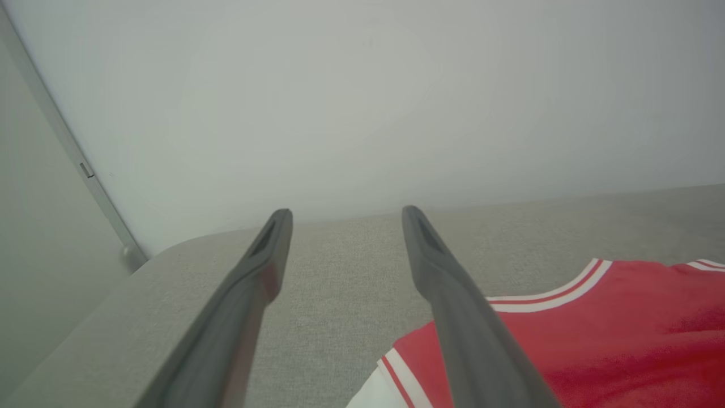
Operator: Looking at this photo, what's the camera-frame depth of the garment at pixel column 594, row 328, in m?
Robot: Maybe 0.211 metres.
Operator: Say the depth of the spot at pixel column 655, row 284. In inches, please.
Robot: Roughly 9.1 inches.
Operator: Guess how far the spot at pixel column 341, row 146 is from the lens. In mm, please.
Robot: Roughly 564 millimetres.
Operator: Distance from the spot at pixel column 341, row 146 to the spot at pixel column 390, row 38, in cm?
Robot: Approximately 21.4 centimetres.
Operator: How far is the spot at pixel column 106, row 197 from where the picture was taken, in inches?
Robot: It's about 24.9 inches away.
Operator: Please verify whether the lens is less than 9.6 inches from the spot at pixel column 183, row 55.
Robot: No.
